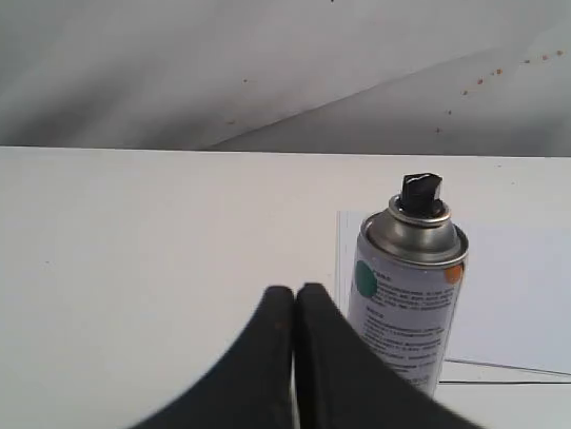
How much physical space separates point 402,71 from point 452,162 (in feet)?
0.529

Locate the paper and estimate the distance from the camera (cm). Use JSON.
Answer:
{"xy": [545, 292], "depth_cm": 46.4}

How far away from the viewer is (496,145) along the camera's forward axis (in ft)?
2.775

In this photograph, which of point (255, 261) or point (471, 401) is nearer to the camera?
point (471, 401)

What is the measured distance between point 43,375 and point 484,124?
2.340ft

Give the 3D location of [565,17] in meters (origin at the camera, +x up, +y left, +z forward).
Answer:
(0.278, -0.394, 0.730)

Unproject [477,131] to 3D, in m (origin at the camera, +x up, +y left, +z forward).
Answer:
(0.133, -0.308, 0.829)

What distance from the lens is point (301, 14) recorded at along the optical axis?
0.704 meters

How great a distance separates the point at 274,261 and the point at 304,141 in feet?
1.221

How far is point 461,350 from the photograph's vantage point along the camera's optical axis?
1.302 ft

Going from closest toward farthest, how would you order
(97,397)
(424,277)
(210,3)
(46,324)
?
(424,277)
(97,397)
(46,324)
(210,3)

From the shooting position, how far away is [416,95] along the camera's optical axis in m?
0.790

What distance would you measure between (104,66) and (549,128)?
688 millimetres

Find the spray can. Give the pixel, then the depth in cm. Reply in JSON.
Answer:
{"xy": [410, 292], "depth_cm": 27.0}

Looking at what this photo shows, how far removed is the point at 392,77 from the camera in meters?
0.770

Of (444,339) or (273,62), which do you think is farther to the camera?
(273,62)

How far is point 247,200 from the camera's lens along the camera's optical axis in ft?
1.940

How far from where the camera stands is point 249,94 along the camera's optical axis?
2.516ft

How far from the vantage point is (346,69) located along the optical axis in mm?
756
